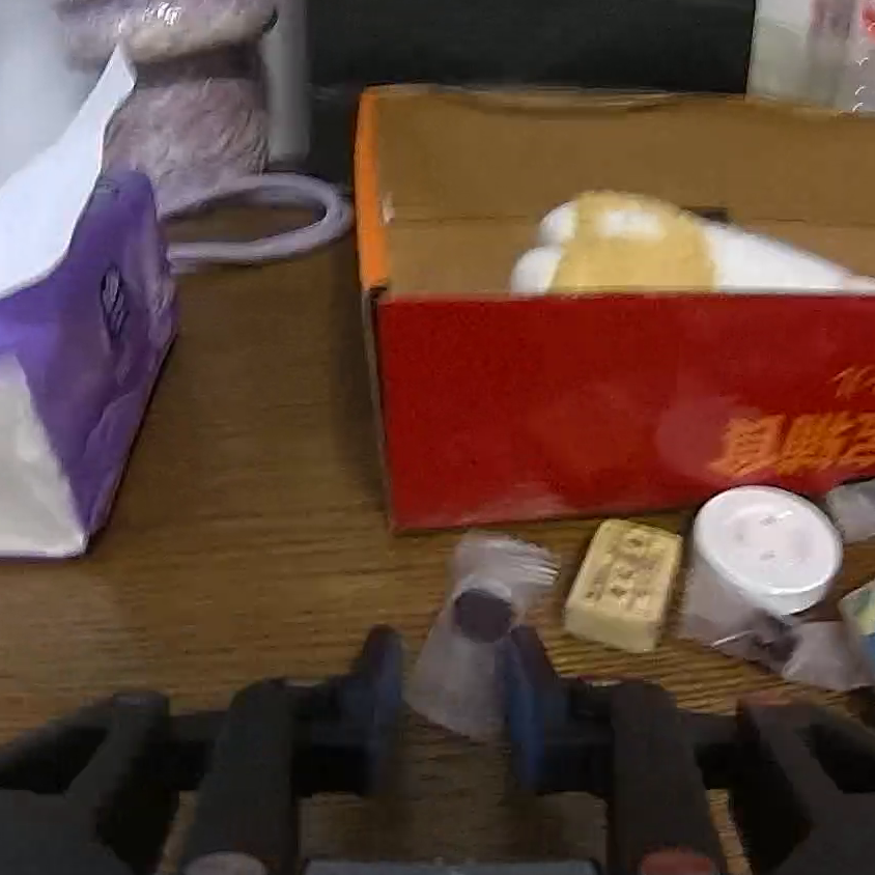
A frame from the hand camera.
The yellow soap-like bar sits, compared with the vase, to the right in the photo.
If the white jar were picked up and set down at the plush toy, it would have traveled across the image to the left.
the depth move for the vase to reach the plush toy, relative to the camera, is closer
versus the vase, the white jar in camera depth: closer
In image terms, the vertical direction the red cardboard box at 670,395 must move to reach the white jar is down.
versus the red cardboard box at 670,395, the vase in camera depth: farther
